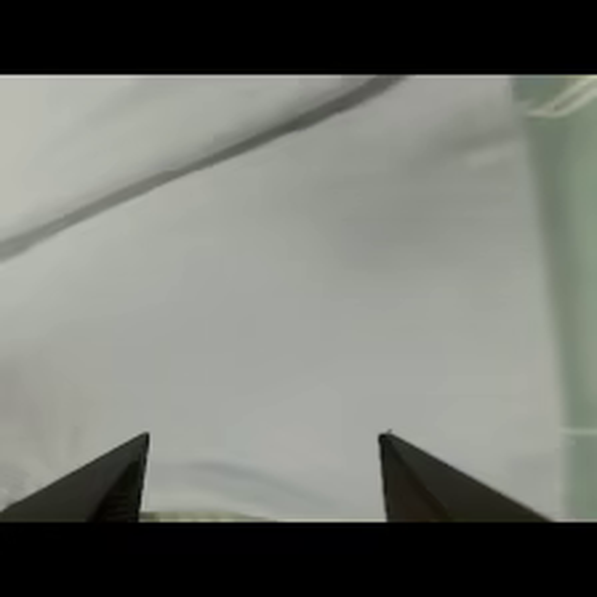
Query: Estimate the distance from the camera to point (166,403). In mm, please. Number only.
Result: 362
Query: Distance of point (201,251) from the lens? In mm, please. Number only.
Result: 313
Query: I'm checking: point (67,190) further than 200 mm from the camera? Write 1 for yes and 0 for no.
Result: 1
Query: what depth is point (62,227) at
In mm, please. Number only.
Result: 377
Query: How much distance lies between point (166,403) and point (201,251), point to point? In mm, please. Number only.
Result: 100
